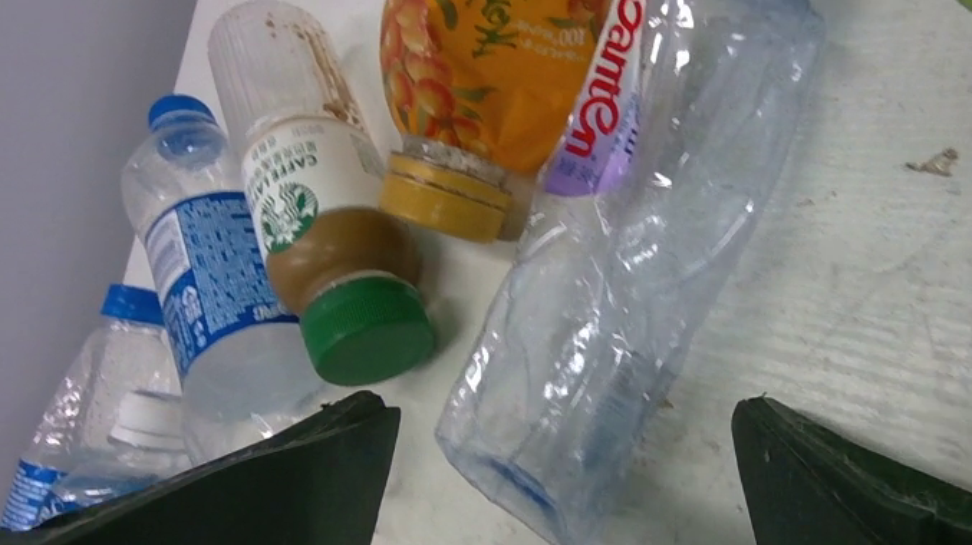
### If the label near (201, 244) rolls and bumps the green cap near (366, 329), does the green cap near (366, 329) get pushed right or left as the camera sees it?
right

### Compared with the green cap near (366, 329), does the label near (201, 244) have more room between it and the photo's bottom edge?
yes

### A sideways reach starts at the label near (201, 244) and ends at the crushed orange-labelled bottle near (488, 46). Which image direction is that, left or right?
right

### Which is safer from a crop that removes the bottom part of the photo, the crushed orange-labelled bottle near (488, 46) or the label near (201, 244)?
the crushed orange-labelled bottle

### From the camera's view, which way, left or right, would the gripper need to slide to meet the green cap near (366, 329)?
left

